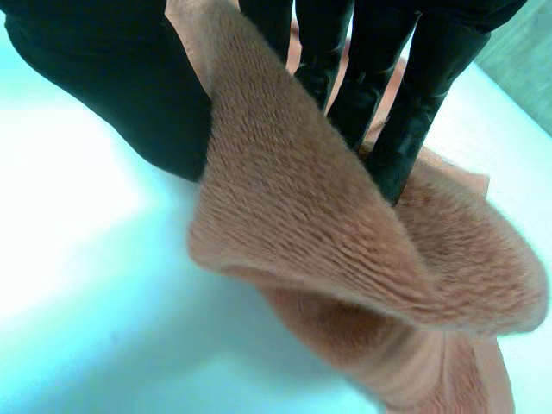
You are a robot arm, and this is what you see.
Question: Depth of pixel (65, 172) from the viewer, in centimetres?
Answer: Approximately 21.0 cm.

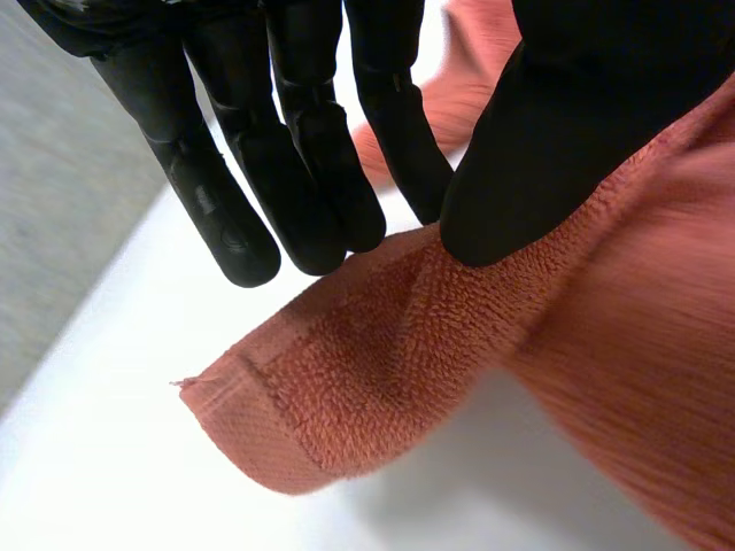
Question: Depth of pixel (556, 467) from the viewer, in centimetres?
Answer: Approximately 14.3 cm.

